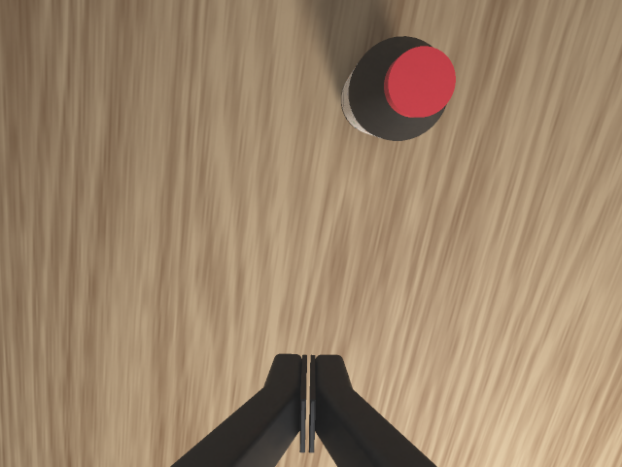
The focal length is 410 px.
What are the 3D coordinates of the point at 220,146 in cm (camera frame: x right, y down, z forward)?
(-8.1, -7.8, 36.6)

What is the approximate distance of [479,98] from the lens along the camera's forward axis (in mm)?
350

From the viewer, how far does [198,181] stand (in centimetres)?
37.5

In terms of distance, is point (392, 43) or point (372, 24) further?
point (372, 24)

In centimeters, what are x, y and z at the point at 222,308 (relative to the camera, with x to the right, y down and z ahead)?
(-8.9, 7.5, 40.9)

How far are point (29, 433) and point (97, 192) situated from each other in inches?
11.61

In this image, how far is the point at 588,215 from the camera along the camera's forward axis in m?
0.375

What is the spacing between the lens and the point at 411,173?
14.50 inches

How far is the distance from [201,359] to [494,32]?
40.5 cm

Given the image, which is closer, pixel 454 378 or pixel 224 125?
pixel 224 125

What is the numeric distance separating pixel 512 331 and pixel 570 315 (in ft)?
0.184

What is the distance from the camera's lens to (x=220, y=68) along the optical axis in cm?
34.9

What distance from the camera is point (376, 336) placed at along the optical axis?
16.27 inches

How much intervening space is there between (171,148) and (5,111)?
0.488 feet

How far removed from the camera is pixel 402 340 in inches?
16.28

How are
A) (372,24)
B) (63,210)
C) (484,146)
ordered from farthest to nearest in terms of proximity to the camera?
(63,210) > (484,146) > (372,24)

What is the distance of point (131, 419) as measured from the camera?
448 millimetres
